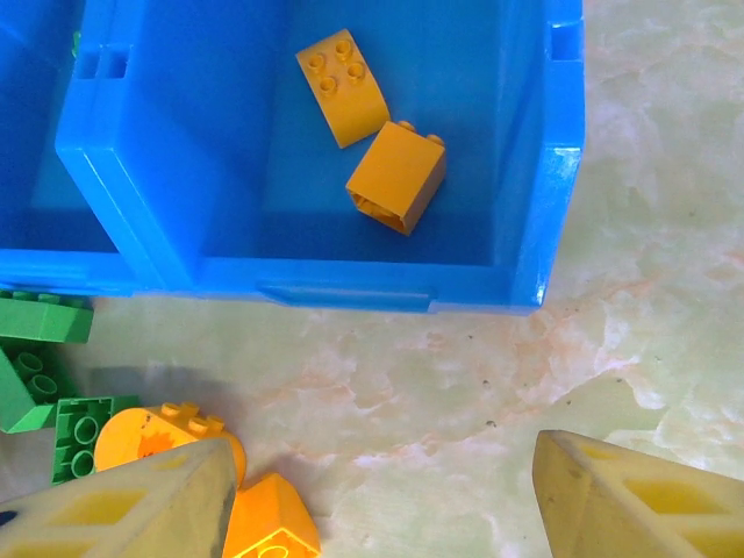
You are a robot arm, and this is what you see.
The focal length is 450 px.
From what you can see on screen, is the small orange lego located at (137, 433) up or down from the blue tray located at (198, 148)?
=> down
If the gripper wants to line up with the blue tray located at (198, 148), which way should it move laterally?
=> left
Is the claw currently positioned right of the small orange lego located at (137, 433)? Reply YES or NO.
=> YES
